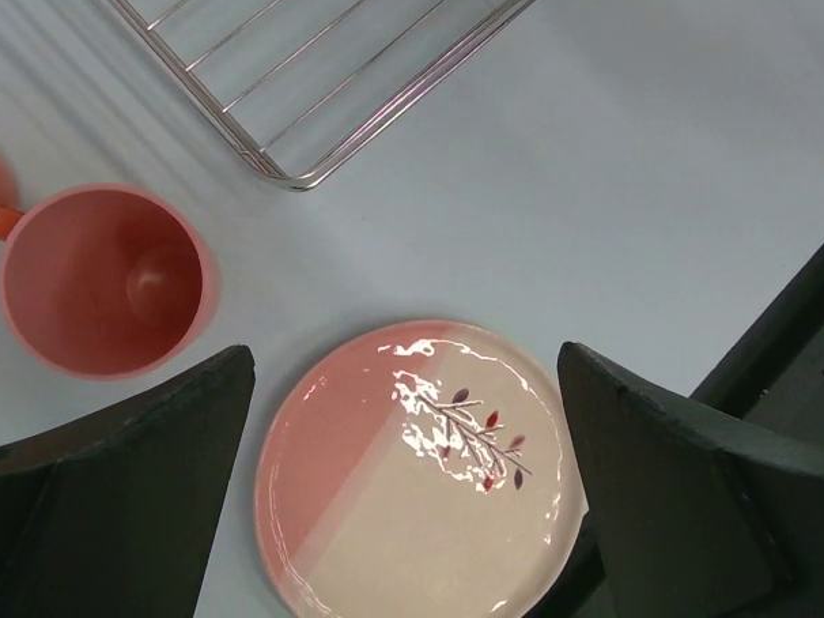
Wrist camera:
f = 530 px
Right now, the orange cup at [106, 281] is twenty-one centimetres from the gripper tips.
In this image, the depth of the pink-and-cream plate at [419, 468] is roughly thirty-three centimetres.
